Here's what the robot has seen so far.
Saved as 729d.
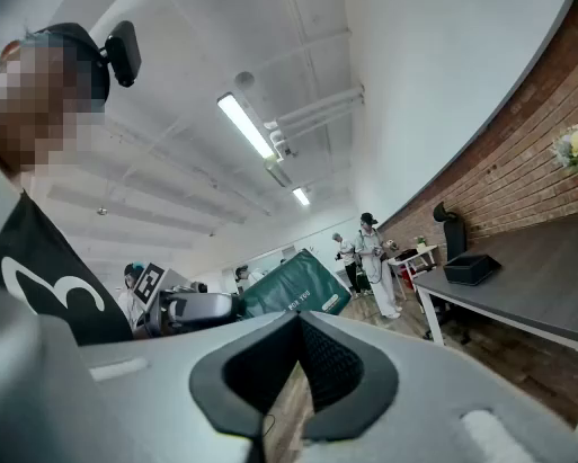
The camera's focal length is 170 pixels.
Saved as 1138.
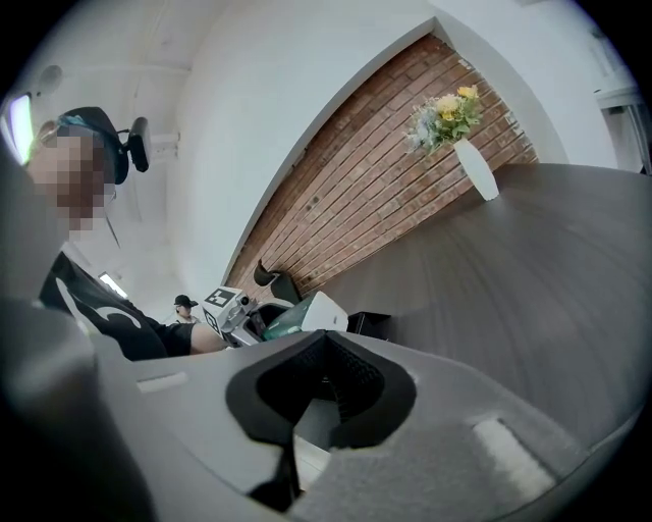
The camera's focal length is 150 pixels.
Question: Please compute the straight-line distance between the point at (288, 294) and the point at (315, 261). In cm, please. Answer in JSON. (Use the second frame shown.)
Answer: {"answer_cm": 31}

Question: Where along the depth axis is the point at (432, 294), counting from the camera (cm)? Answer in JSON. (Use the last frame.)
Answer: {"answer_cm": 28}

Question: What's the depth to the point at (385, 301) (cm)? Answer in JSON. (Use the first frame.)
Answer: {"answer_cm": 208}

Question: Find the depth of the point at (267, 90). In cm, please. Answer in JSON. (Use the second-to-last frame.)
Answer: {"answer_cm": 177}

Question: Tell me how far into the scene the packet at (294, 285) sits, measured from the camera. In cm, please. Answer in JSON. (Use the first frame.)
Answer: {"answer_cm": 16}

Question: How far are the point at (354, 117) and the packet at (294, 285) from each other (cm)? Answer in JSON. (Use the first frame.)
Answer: {"answer_cm": 295}

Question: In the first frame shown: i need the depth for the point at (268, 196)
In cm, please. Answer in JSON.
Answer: {"answer_cm": 472}

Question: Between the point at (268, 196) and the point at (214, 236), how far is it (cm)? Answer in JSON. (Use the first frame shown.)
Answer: {"answer_cm": 249}

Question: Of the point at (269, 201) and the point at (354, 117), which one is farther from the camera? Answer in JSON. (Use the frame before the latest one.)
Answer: {"answer": "point at (269, 201)"}

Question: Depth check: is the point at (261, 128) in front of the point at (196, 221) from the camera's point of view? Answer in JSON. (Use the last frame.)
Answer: {"answer": true}

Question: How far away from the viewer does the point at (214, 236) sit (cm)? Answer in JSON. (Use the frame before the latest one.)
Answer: {"answer_cm": 568}

